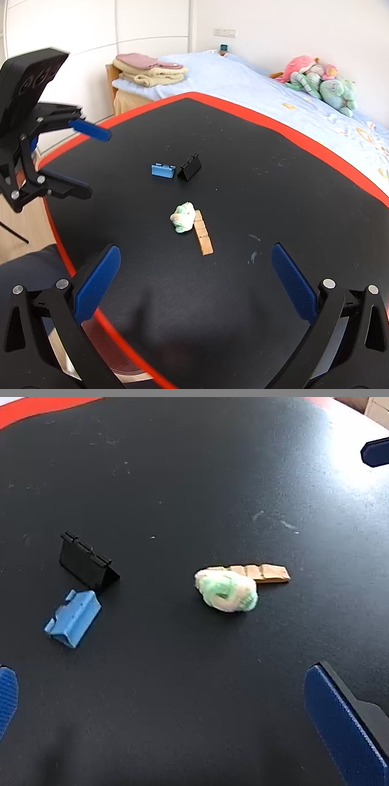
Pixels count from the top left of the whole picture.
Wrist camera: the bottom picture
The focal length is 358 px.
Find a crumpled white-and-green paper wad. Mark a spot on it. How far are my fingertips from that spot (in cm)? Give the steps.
Where the fingertips would meet: pixel (160, 663), depth ≈ 13.1 cm
Crumpled white-and-green paper wad: pixel (226, 588), depth ≈ 20.2 cm
Forward = object depth − fingertip depth = 20.2 − 13.1 = 7.1 cm
Right of the fingertips ≈ 3.8 cm
Down from the fingertips ≈ -2.4 cm
Straight-line distance = √(forward² + right² + down²) = √(7.1² + 3.8² + (-2.4)²) = 8.4 cm
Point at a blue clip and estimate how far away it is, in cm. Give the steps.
Position in the image: (72, 619)
Opposite edges: (57, 641), (91, 591)
Span in the image = √((91 − 57)² + (641 − 591)²) = 60 px
Real span ≈ 3.4 cm
Distance from the camera = focal length × real span ÷ span in the image = 358 × 3.4 ÷ 60 = 20.3 cm
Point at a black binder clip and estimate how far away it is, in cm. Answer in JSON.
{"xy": [88, 564], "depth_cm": 21.2}
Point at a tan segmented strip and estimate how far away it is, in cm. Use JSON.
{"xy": [266, 574], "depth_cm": 22.4}
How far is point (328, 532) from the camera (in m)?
0.261
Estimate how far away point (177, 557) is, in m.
0.239
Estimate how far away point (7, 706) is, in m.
0.100
